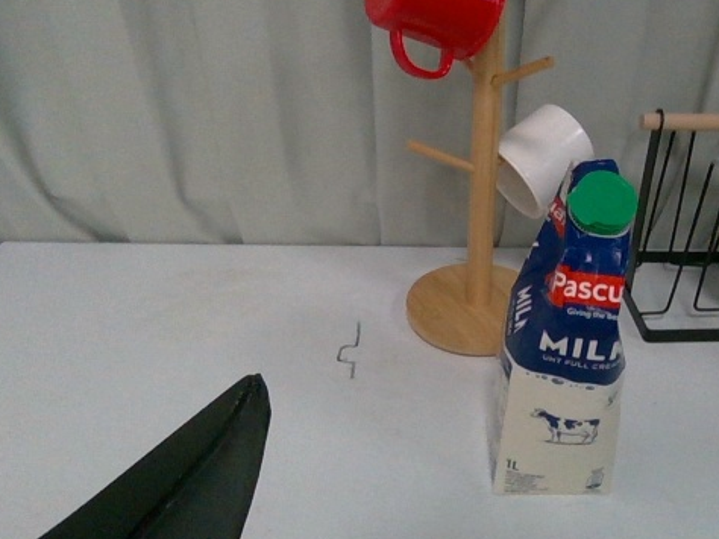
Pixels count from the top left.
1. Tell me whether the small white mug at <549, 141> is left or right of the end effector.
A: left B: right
B
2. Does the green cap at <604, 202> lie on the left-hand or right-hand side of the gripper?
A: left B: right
B
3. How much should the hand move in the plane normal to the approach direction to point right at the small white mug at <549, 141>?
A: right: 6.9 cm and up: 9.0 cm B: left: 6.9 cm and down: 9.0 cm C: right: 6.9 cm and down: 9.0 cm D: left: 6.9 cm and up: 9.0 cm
C
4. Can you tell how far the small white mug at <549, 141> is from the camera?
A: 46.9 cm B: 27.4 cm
A
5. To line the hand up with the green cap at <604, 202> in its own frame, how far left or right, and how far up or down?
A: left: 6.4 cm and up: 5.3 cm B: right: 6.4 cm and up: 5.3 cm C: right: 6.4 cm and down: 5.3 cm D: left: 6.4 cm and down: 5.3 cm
C
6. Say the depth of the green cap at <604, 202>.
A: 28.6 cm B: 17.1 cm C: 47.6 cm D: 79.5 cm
A
